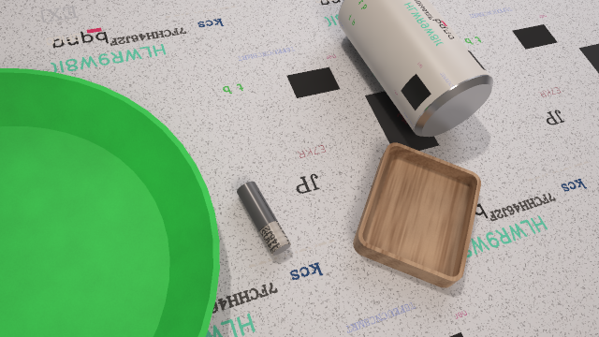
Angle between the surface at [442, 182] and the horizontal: 0°
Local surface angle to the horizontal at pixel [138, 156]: 41°
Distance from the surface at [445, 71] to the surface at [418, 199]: 3.6 inches
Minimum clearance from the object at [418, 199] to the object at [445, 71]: 0.5 inches
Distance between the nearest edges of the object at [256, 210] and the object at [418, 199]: 1.7 inches
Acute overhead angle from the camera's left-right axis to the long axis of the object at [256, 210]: 60°
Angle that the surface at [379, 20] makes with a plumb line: 42°
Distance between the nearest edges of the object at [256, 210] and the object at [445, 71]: 4.7 inches
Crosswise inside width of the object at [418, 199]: 2.6 inches
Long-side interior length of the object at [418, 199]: 3.2 inches
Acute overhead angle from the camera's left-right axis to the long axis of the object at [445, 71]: 63°
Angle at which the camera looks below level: 59°
